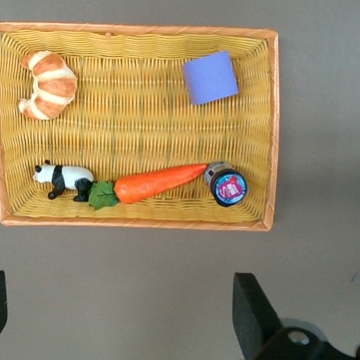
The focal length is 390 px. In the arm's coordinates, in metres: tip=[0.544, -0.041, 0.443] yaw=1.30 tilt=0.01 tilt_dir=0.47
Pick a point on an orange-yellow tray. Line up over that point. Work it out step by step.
Orange-yellow tray: pixel (132, 31)
Spot straight below the gripper: (135, 163)
Error right in the picture ≈ 0.000 m
Error up in the picture ≈ 0.188 m
Picture right, in the arm's axes = (cos(yaw), sin(yaw)) = (cos(1.30), sin(1.30)) = (0.267, 0.964)
Picture up, in the arm's axes = (-sin(yaw), cos(yaw)) = (-0.964, 0.267)
Move = error right × picture right + error up × picture up = 0.000 × (0.267, 0.964) + 0.188 × (-0.964, 0.267) = (-0.181, 0.050) m
New position = tip + move = (0.544, -0.041) + (-0.181, 0.050) = (0.363, 0.009) m
Length of the move = √((-0.181)² + 0.050²) = 0.188 m
Lined up before moving (within 0.02 m)? 0.188 ≥ 0.02, so no
